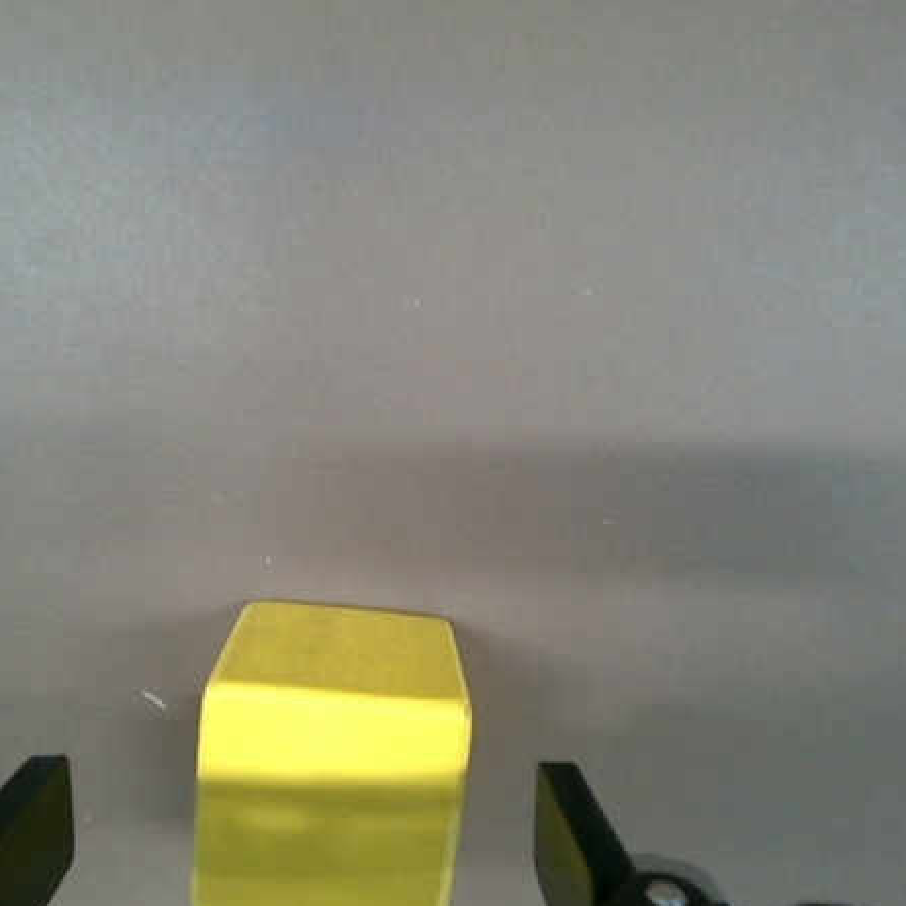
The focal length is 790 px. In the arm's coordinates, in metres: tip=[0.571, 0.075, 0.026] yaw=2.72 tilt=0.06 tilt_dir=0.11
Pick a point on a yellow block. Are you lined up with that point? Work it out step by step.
Yellow block: at (338, 710)
Going straight down, the gripper lands at: (310, 782)
Offset right in the image ≈ 0.007 m
Offset up in the image ≈ 0.024 m
Image right, in the arm's axes = (cos(yaw), sin(yaw)) = (cos(2.72), sin(2.72)) = (-0.912, 0.409)
Image up, in the arm's axes = (-sin(yaw), cos(yaw)) = (-0.409, -0.912)
Move = offset right × image right + offset up × image up = 0.007 × (-0.912, 0.409) + 0.024 × (-0.409, -0.912) = (-0.016, -0.019) m
Goal = tip + move = (0.571, 0.075) + (-0.016, -0.019) = (0.555, 0.056) m
Distance to move = √((-0.016)² + (-0.019)²) = 0.025 m
Lined up (within 0.02 m)? 0.025 ≥ 0.02, so no
